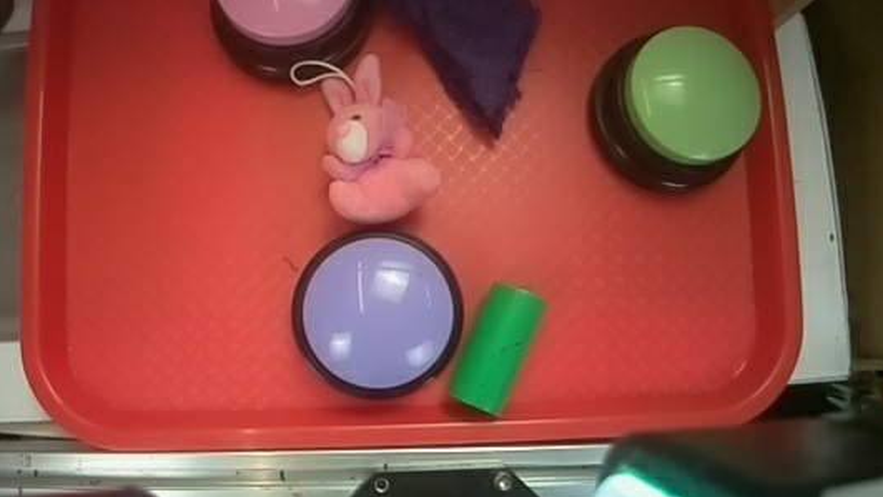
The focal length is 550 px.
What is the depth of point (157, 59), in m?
0.289
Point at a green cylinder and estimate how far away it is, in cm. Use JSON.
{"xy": [496, 349], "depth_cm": 26.2}
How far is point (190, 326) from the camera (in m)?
0.283
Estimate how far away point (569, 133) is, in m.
0.293
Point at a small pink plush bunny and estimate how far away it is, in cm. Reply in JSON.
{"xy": [371, 160], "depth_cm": 25.5}
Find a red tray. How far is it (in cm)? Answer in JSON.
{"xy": [155, 218], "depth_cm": 28.5}
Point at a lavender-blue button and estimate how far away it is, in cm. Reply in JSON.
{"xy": [374, 311], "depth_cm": 25.0}
